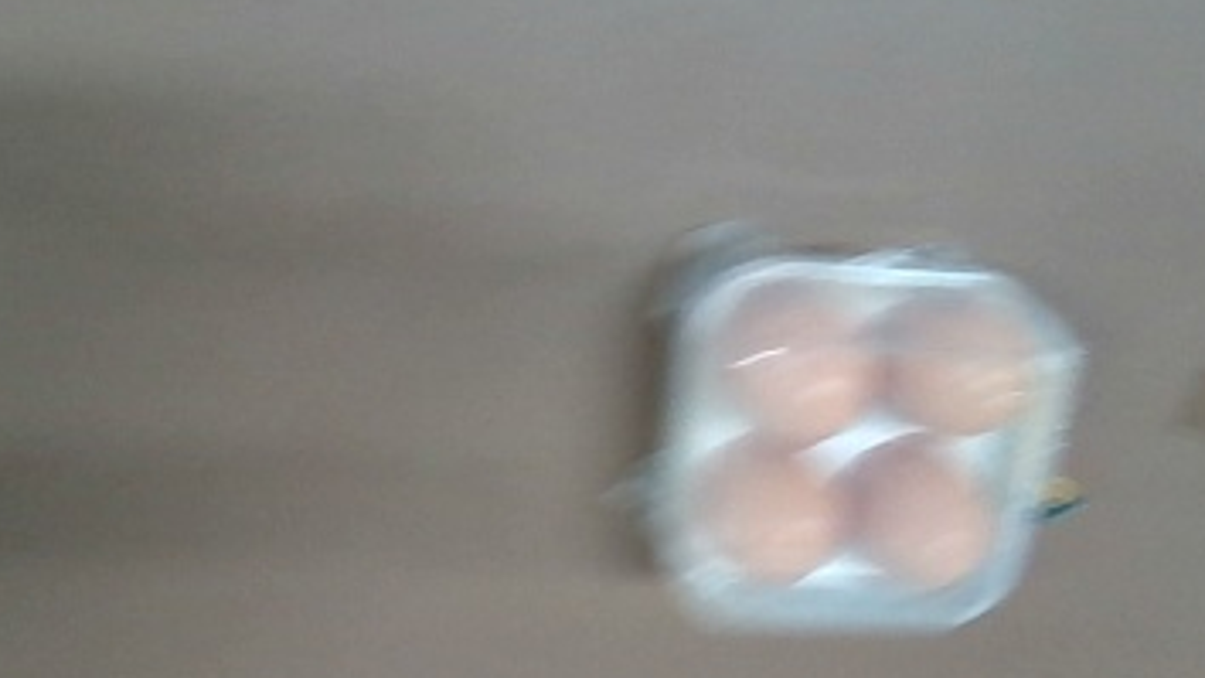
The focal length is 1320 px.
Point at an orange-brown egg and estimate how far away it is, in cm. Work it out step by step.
Pixel: (927, 526)
Opposite edges: (860, 460), (973, 574)
Size in pixels = sqrt((973 - 860)**2 + (574 - 460)**2) = 161 px
True size ~ 4.6 cm
Depth = focal length * true size / size in pixels = 1320 * 4.6 / 161 = 37.7 cm
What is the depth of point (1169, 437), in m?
0.443
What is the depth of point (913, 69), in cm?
38.2
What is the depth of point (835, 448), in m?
0.381
